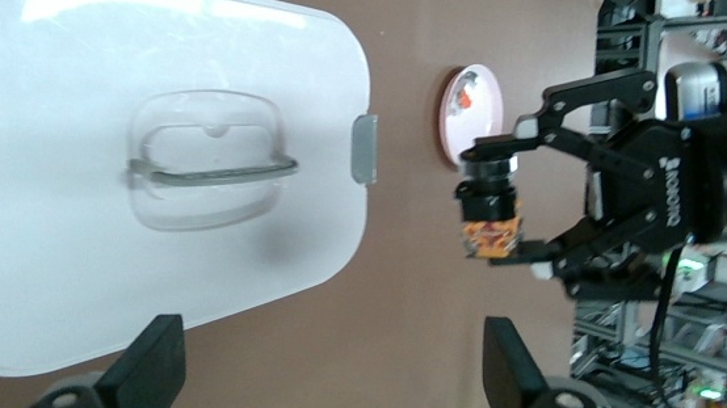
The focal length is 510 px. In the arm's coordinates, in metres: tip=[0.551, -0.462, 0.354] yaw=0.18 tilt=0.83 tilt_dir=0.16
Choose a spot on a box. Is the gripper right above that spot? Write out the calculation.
Box: pixel (59, 264)
Going straight down, the gripper lands at: (94, 238)
Gap right in the picture: about -0.020 m
Gap up in the picture: about -0.011 m
Picture right, in the arm's axes = (cos(yaw), sin(yaw)) = (cos(0.18), sin(0.18)) = (0.984, 0.179)
Picture up, in the arm's axes = (-sin(yaw), cos(yaw)) = (-0.179, 0.984)
Move = gap right * picture right + gap up * picture up = -0.020 * (0.984, 0.179) + (-0.011) * (-0.179, 0.984) = (-0.018, -0.014) m
Goal = tip + move = (0.551, -0.462) + (-0.018, -0.014) = (0.533, -0.476) m
Distance to move = sqrt((-0.018)^2 + (-0.014)^2) = 0.023 m
Lined up (within 0.02 m)? 0.023 >= 0.02, so no
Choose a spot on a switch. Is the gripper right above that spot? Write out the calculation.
Switch: pixel (487, 219)
Going straight down, the gripper lands at: (94, 238)
Gap right in the picture: about 0.168 m
Gap up in the picture: about 0.004 m
Picture right, in the arm's axes = (cos(yaw), sin(yaw)) = (cos(0.18), sin(0.18)) = (0.984, 0.179)
Picture up, in the arm's axes = (-sin(yaw), cos(yaw)) = (-0.179, 0.984)
Move = gap right * picture right + gap up * picture up = 0.168 * (0.984, 0.179) + 0.004 * (-0.179, 0.984) = (0.165, 0.034) m
Goal = tip + move = (0.551, -0.462) + (0.165, 0.034) = (0.716, -0.428) m
Distance to move = sqrt(0.165^2 + 0.034^2) = 0.168 m
Lined up (within 0.02 m)? 0.168 >= 0.02, so no
